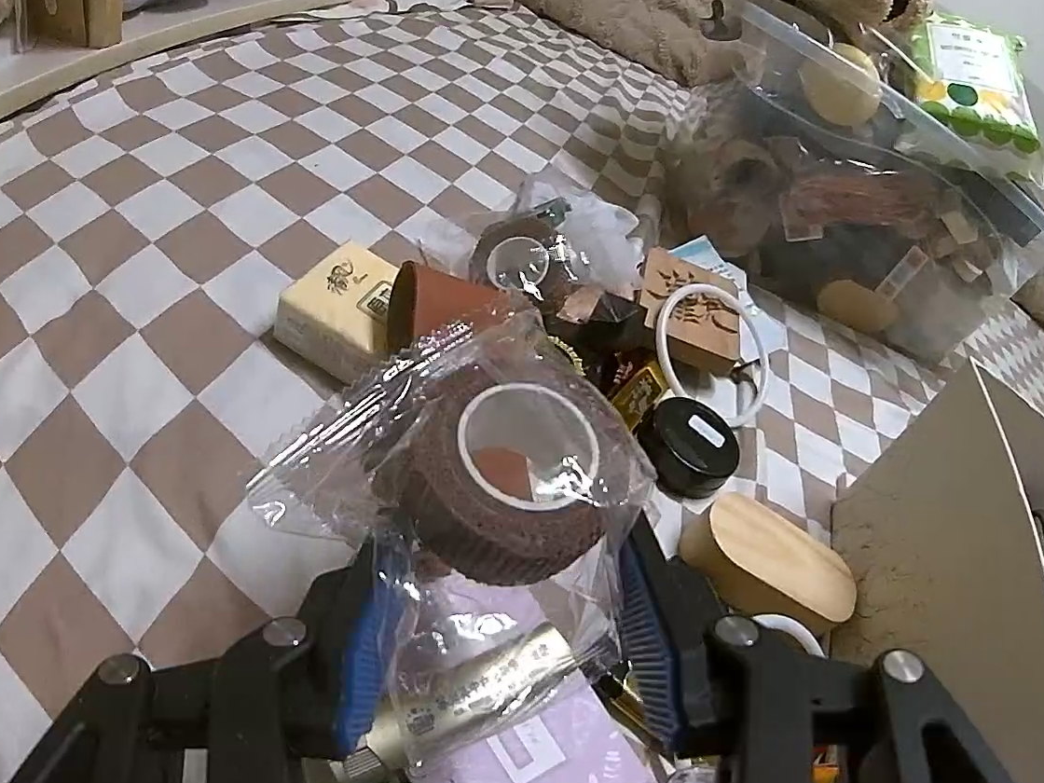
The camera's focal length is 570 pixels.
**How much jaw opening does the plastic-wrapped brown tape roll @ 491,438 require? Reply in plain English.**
The plastic-wrapped brown tape roll @ 491,438 is approximately 1.6 in in width.

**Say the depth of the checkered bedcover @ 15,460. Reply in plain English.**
From the lens, the checkered bedcover @ 15,460 is about 5.5 in away.

